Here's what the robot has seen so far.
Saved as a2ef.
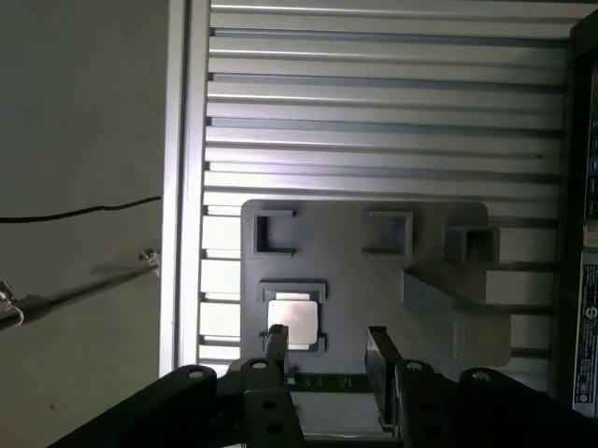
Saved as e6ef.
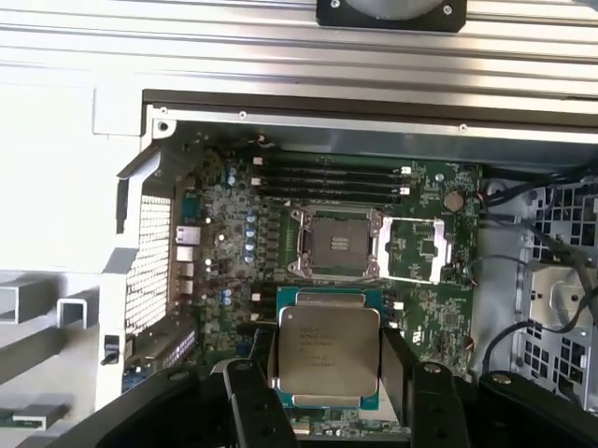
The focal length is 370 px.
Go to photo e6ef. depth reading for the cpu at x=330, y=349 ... 6.2 inches
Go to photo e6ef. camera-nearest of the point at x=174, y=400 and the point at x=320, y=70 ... the point at x=174, y=400
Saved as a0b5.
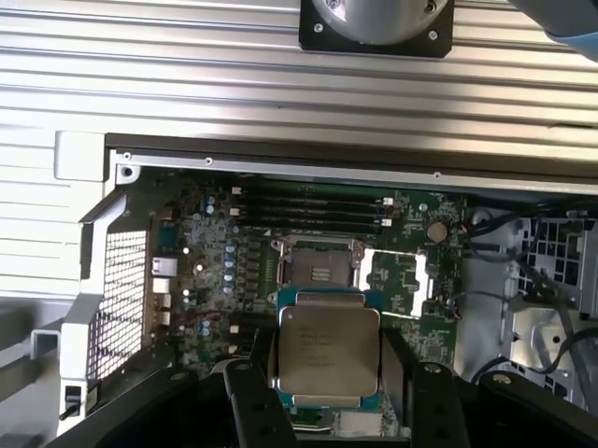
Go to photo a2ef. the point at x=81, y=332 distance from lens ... 46.3 inches
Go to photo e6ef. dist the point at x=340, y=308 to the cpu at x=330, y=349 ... 0.7 inches
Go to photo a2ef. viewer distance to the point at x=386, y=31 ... 12.7 inches
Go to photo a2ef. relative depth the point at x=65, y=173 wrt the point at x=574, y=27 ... 33.6 inches
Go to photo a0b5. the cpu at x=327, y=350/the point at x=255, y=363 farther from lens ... the cpu at x=327, y=350
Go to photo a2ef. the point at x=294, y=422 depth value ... 3.4 inches
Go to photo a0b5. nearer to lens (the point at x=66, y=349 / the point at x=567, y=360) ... the point at x=66, y=349
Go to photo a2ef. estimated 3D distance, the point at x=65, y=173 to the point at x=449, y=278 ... 48.3 inches
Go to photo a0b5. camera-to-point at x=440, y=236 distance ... 14.4 inches
